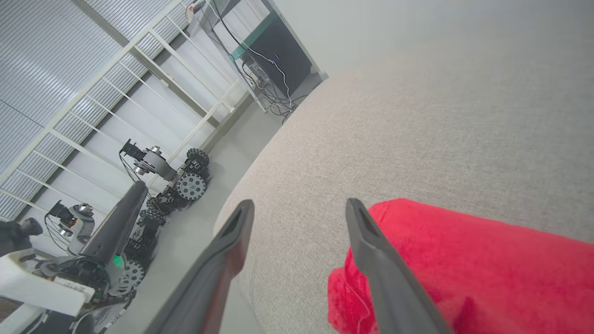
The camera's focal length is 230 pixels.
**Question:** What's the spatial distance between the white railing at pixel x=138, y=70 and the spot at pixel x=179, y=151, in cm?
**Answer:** About 76.4 centimeters.

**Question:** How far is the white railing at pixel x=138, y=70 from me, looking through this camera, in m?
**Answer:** About 1.943 meters.

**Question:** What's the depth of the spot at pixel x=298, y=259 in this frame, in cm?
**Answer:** About 26.0 centimeters.

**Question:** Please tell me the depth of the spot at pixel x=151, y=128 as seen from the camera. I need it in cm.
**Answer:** About 211.9 centimeters.

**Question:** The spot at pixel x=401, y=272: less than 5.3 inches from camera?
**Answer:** Yep.

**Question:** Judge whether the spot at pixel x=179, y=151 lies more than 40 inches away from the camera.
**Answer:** Yep.

